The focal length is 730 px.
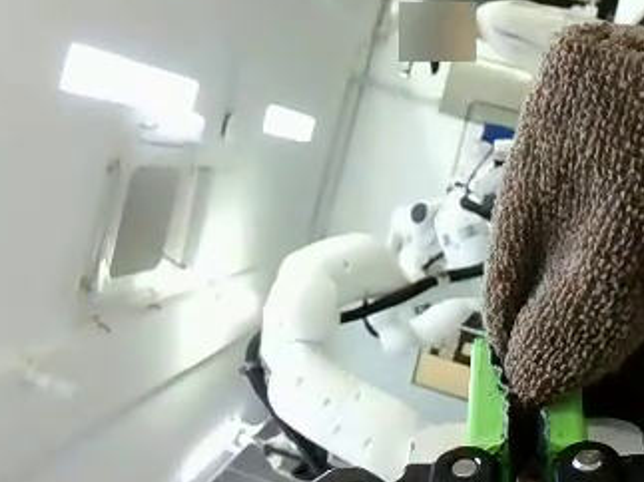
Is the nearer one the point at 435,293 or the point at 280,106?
the point at 435,293

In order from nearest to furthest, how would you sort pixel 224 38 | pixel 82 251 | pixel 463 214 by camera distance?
pixel 463 214 < pixel 82 251 < pixel 224 38

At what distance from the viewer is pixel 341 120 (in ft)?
19.591

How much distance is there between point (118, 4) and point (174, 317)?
1818mm

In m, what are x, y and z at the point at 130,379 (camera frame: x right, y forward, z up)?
(-0.956, 3.520, -0.699)

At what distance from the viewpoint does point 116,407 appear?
11.286 ft

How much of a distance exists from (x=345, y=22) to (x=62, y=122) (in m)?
3.359

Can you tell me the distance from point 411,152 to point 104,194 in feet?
12.194

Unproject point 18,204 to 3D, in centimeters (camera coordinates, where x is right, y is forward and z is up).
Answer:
(-106.1, 239.9, 11.1)

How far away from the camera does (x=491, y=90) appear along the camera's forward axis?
6.041 meters

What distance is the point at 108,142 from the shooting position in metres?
2.843

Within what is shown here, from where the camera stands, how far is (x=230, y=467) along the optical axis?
501.2 centimetres

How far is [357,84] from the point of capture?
20.142 ft

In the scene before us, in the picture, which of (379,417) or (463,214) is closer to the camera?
(379,417)

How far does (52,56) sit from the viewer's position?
235.2 cm

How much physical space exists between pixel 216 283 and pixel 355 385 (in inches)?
133.83

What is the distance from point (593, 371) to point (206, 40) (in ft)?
11.441

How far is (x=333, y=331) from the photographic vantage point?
1044 mm

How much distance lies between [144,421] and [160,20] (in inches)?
82.79

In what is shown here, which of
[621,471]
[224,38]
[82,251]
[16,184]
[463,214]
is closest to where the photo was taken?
[621,471]

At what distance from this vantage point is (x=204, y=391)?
4.529 meters

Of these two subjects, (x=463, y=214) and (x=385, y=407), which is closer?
(x=385, y=407)

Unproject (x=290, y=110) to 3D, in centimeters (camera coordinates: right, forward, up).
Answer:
(-21.7, 475.4, 85.8)
